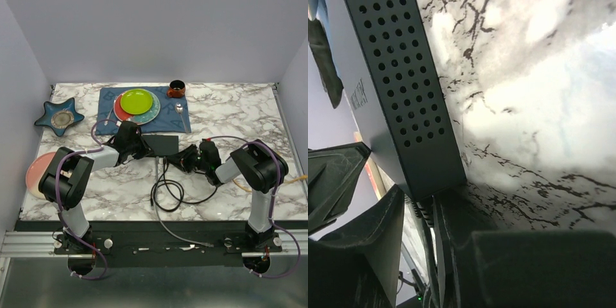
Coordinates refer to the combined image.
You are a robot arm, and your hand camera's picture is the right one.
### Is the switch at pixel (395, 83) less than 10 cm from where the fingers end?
Yes.

